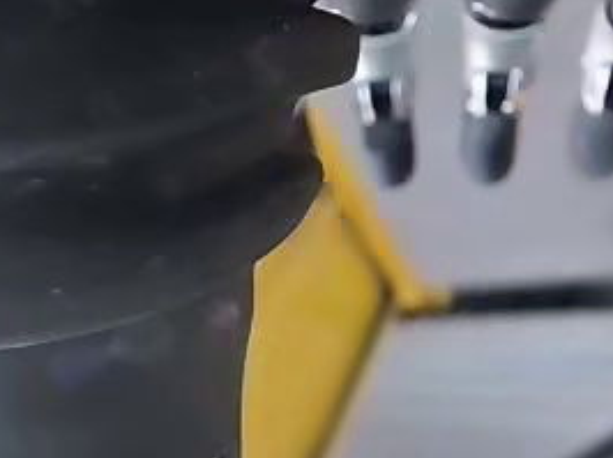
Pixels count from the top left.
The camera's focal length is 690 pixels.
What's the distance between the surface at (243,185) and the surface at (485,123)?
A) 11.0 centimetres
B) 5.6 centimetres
A) 11.0 centimetres
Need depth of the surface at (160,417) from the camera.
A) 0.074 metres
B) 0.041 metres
A) 0.074 metres
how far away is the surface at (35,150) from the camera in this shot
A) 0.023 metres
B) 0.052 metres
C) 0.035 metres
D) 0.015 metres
B) 0.052 metres
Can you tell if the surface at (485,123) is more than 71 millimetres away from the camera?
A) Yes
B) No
A) Yes
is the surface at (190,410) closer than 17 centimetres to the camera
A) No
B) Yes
B) Yes
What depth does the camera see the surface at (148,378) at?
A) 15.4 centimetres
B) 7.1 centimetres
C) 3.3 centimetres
B) 7.1 centimetres
